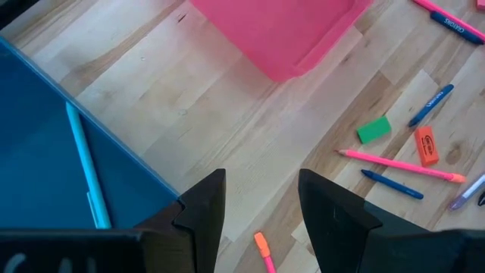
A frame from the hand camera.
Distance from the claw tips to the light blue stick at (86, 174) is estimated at 0.206 metres.
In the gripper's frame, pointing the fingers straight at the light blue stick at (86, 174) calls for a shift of 0.163 metres to the left and 0.058 metres down.
